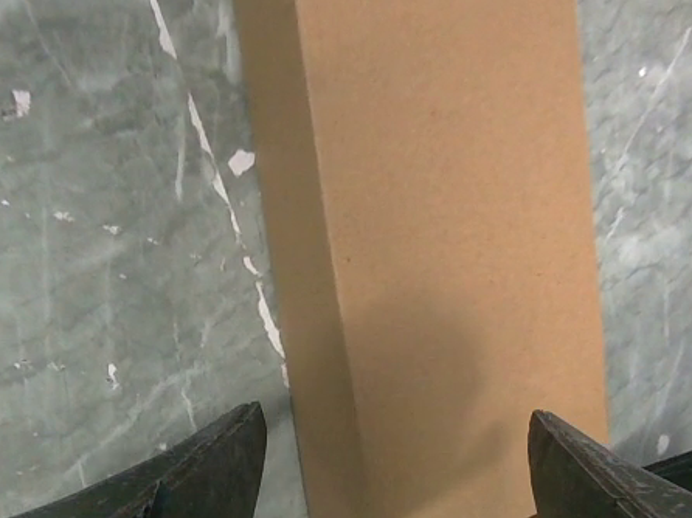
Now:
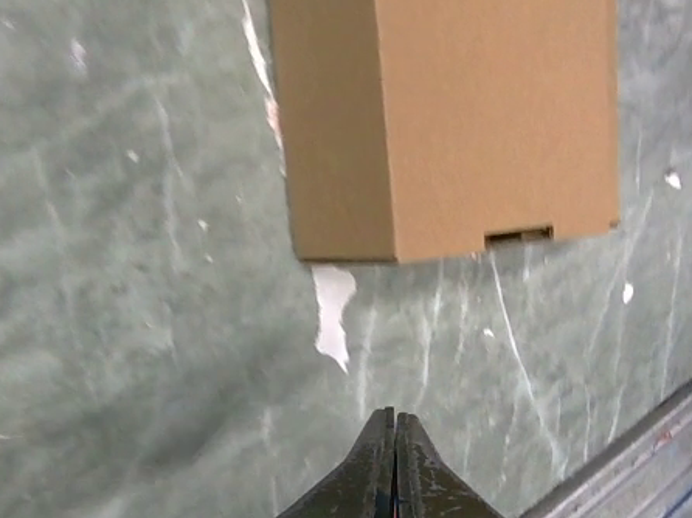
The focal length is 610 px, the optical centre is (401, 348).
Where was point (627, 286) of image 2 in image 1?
[662, 437]
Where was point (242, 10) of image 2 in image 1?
[256, 293]
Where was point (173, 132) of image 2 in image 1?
[197, 416]
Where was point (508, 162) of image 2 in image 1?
[504, 427]
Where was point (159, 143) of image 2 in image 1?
[185, 429]
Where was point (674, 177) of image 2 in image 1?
out of view
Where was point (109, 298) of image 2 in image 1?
out of view
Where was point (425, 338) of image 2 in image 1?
out of view
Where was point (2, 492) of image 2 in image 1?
out of view
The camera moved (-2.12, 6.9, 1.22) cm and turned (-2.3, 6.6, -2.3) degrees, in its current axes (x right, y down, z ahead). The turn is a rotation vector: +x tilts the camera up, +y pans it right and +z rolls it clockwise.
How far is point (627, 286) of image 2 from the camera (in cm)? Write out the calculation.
In image 1: (662, 437)
Lens distortion: small
Corrected for the turn = (662, 437) rotated by (2.3, -6.6, 2.3) degrees = (578, 418)
Disparity in y = 418 - 286 = 132 px
Pixels from centre = 418 - 348 = 70 px
Depth = (focal length · move down - pixels from centre · move ahead) / disparity = (610 · 6.9 - 70 · 1.22) / 132 = (4209 - 85.4) / 132 = 4123.6 / 132 = 31.2 cm
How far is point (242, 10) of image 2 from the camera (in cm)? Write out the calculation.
In image 1: (256, 293)
Lens distortion: small
Corrected for the turn = (256, 293) rotated by (2.3, -6.6, 2.3) degrees = (181, 258)
Disparity in y = 258 - 10 = 248 px
Pixels from centre = 258 - 348 = -90 px
Depth = (focal length · move down - pixels from centre · move ahead) / disparity = (610 · 6.9 - (-90) · 1.22) / 248 = (4209 - (-109.8)) / 248 = 4318.8 / 248 = 17.4 cm
